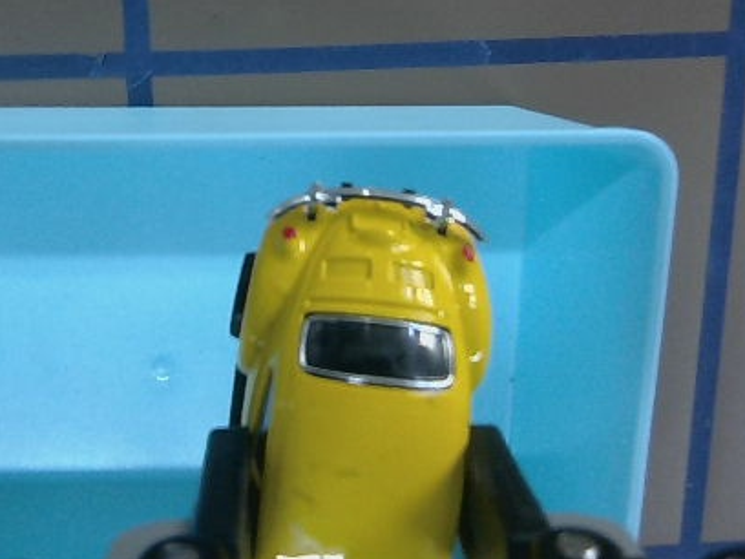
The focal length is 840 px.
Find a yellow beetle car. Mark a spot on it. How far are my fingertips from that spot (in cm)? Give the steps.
Where the fingertips would meet: pixel (354, 483), depth ≈ 16.0 cm
Yellow beetle car: pixel (366, 326), depth ≈ 14.0 cm
Ahead = object depth - fingertip depth = 14.0 - 16.0 = -2.0 cm
Right of the fingertips ≈ 0.1 cm
Down from the fingertips ≈ -3.3 cm
Total distance = √(ahead² + right² + down²) = √((-2.0)² + 0.1² + (-3.3)²) = 3.9 cm
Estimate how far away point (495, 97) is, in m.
0.339
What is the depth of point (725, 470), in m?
0.381
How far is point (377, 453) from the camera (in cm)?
13.7
